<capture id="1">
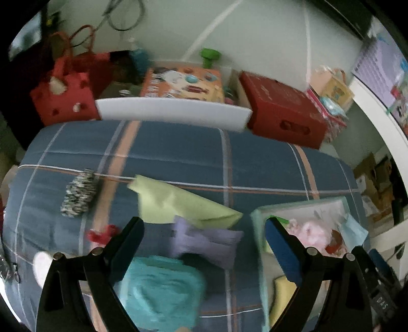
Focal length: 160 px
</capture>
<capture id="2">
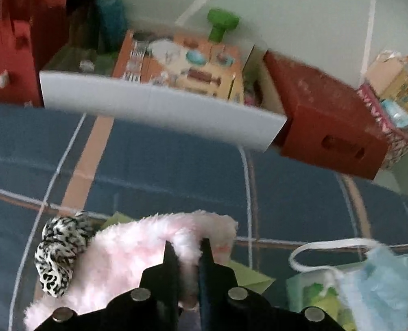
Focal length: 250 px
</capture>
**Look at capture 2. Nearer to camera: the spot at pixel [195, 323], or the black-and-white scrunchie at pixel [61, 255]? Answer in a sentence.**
Between the spot at pixel [195, 323] and the black-and-white scrunchie at pixel [61, 255], the one more in the foreground is the black-and-white scrunchie at pixel [61, 255].

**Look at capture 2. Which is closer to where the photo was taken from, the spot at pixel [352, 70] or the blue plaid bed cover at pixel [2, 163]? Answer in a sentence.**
Out of the spot at pixel [352, 70] and the blue plaid bed cover at pixel [2, 163], closest to the camera is the blue plaid bed cover at pixel [2, 163].

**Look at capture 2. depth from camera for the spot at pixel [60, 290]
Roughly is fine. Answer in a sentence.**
The estimated depth of the spot at pixel [60, 290] from the camera is 6 inches.

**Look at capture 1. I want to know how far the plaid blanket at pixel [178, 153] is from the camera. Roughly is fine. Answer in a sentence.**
The plaid blanket at pixel [178, 153] lies at roughly 12 inches from the camera.

